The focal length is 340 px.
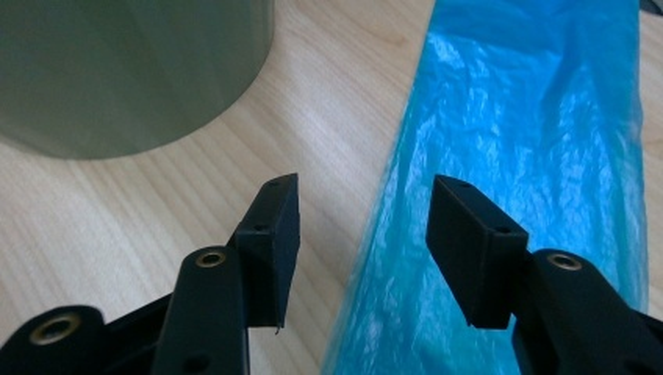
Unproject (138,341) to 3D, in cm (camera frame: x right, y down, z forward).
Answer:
(-3.5, 2.8, 6.2)

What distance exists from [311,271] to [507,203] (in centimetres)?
9.4

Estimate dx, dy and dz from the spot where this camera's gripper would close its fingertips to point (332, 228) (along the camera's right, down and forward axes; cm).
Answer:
(-0.8, 1.2, 3.5)

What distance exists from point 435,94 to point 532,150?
2.18 inches

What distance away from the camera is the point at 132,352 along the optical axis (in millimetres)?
60

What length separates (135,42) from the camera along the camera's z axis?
0.105 metres

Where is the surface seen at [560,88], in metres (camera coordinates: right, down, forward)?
(0.124, -0.054, 0.183)

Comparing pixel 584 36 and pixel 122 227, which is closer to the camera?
pixel 122 227

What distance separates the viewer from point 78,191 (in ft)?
0.482

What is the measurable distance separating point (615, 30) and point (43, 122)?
293mm

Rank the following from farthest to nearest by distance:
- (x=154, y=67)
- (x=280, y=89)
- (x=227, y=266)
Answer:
(x=280, y=89) > (x=154, y=67) > (x=227, y=266)

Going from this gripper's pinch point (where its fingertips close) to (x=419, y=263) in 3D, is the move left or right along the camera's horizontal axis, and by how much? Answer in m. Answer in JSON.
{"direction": "right", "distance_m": 0.029}

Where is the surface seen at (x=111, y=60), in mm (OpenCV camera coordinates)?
(-69, -40, 106)

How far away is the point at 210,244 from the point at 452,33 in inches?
6.76

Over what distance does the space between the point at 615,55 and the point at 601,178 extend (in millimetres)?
84

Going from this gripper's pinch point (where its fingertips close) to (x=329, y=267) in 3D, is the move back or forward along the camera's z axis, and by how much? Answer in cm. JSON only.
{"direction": "forward", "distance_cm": 2.9}

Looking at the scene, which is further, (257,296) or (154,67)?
(154,67)

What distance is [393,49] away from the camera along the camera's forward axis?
0.187 meters

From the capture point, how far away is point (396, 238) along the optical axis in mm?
147

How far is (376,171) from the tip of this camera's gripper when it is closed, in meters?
0.050

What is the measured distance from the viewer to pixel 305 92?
0.173m

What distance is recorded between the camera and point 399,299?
13.8cm

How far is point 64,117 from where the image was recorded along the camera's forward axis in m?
0.121

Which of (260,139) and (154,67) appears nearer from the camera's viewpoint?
(154,67)

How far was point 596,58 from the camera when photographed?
0.629ft

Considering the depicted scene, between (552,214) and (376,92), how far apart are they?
4.02 inches

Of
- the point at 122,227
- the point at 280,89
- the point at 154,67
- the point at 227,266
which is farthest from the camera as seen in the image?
the point at 280,89
